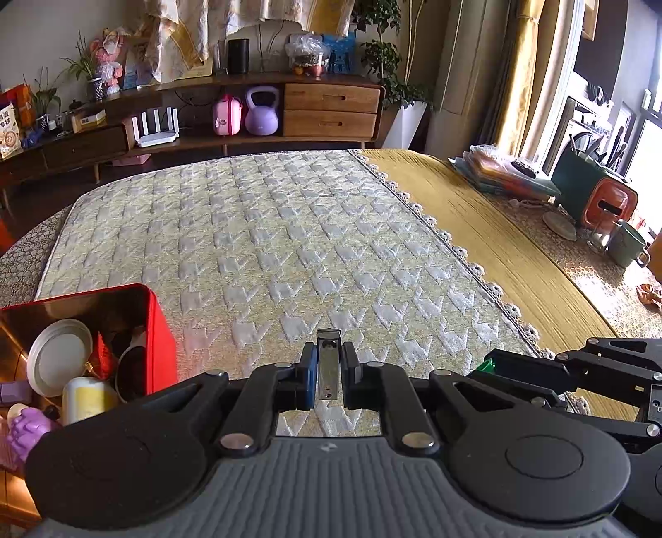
**which one is more distant pixel (245, 85) or pixel (552, 234)**
pixel (245, 85)

**Can you estimate how far pixel (556, 157) is from pixel (552, 234) in cm? Just the number.**
153.9

**delta depth pixel (556, 157) vs pixel (240, 431) in cm? Just the number.**
136.3

**Give me the range from the camera to pixel (224, 320). Measure in cm. Just the number.**
26.3

**What distance is pixel (185, 431) from the camera at in cm? Just the number.**
5.9

**Depth reading at pixel (431, 395) in cm? Just the number.**
8.6

